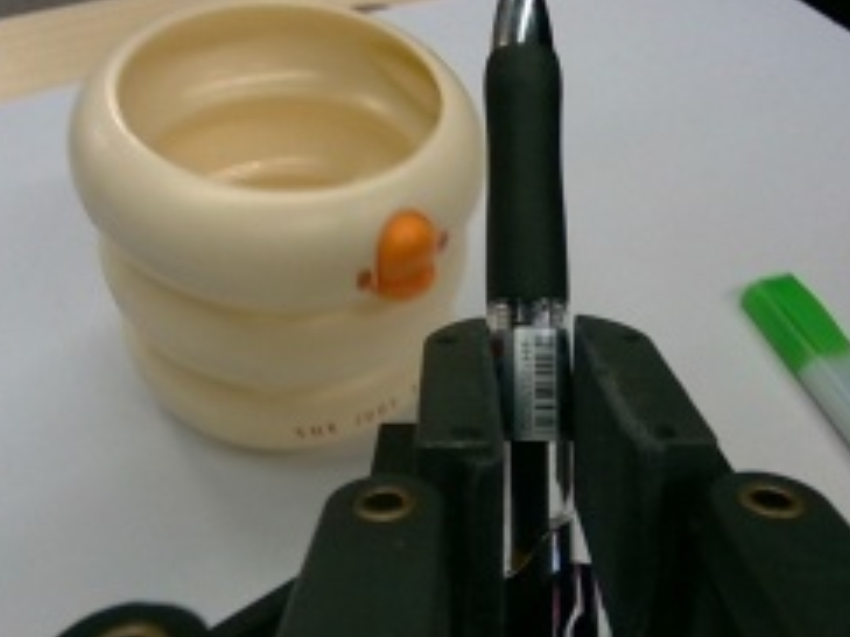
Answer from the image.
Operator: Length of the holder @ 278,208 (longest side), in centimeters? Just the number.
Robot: 12.4
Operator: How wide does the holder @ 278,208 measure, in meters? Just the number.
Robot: 0.086
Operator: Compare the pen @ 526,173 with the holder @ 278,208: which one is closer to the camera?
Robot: pen
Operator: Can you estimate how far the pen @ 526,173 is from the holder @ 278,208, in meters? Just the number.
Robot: 0.084
